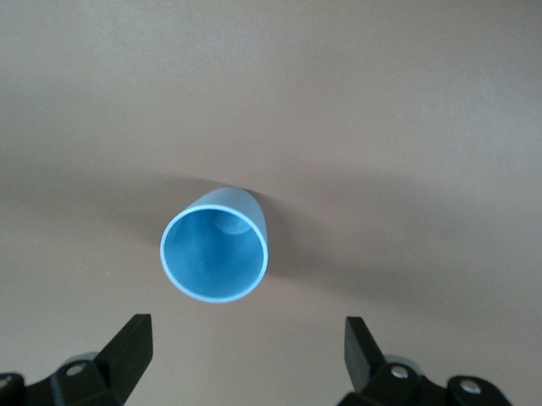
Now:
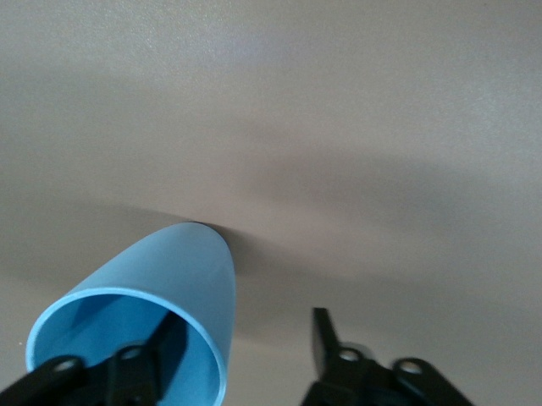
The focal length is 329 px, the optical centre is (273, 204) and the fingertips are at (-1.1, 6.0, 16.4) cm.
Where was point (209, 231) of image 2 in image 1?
[247, 193]
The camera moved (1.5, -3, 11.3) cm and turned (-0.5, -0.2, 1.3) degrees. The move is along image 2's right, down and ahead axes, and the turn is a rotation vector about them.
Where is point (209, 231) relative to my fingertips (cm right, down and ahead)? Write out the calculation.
Same point in image 1: (247, 193)
Lens distortion: small
Corrected for the turn = (247, 193) rotated by (0.5, 0.2, -1.3) degrees = (248, 191)
Parallax in y = 191 - 231 = -40 px
Pixels from centre = 191 - 204 = -13 px
Depth = (focal length * move down - pixels from centre * move ahead) / parallax = (329 * (-3) - (-13) * 11.3) / (-40) = (-987 - (-146.9)) / (-40) = -840.1 / (-40) = 21.0 cm
Right of the camera = (x - centre x) * depth / focal length = (209 - 273) * 21.0 / 329 = -4.1 cm
Down from the camera = (y - centre y) * depth / focal length = (231 - 204) * 21.0 / 329 = 1.7 cm
Offset = (right, down, depth) - fingertips = (-4.1, 1.7, 21.0) - (-1.1, 6.0, 16.4) = (-3.0, -4.3, 4.6) cm
Between the fingers? no
